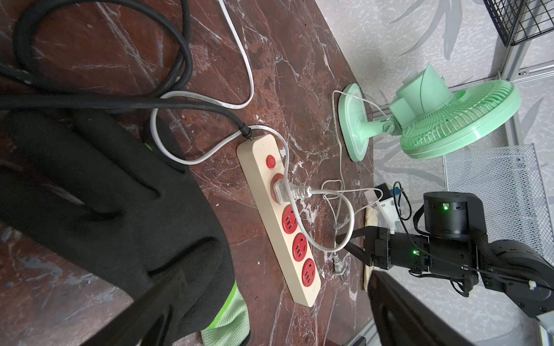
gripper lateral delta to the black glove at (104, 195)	left by 0.114 m
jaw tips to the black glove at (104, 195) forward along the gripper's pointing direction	0.047 m
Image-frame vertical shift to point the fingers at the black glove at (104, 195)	up
